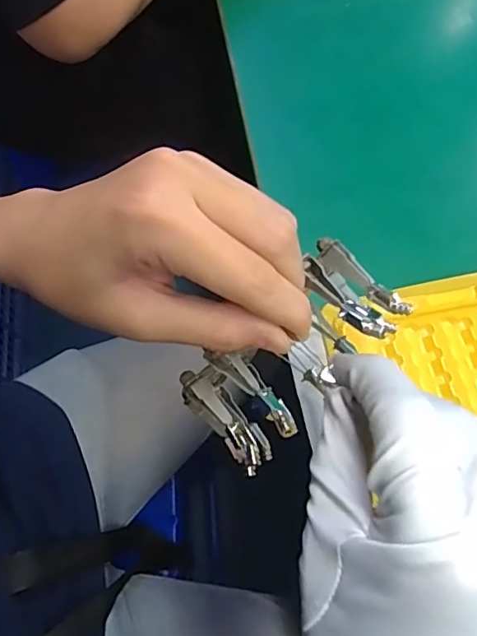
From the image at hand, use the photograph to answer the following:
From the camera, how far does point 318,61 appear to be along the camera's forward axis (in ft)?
1.612

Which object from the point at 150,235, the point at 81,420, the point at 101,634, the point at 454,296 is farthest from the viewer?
the point at 81,420

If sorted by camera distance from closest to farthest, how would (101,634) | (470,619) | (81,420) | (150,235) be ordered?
(470,619), (150,235), (101,634), (81,420)

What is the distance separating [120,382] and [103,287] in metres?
0.387

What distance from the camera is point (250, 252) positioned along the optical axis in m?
0.187

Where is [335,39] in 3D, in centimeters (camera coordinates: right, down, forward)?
(9.1, -26.8, 49.8)

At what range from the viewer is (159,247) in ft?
0.582

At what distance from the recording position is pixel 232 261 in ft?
0.604

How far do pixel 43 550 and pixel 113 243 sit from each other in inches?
13.21

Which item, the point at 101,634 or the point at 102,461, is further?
the point at 102,461

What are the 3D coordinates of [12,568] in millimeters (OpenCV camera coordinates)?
(-161, 174, 394)

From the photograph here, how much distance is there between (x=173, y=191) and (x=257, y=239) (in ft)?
0.110

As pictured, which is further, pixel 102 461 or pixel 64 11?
pixel 102 461

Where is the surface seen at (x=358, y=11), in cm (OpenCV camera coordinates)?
(11.7, -30.4, 51.1)

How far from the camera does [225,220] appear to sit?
186 millimetres

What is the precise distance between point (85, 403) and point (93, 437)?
3.4cm

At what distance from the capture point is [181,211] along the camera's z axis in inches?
7.02

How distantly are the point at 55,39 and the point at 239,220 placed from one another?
33.7cm

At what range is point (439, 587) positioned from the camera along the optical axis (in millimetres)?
146

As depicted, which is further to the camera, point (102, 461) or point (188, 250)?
point (102, 461)

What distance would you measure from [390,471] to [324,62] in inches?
17.20

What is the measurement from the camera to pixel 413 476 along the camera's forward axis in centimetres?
15.9

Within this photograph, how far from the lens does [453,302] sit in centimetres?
38.4
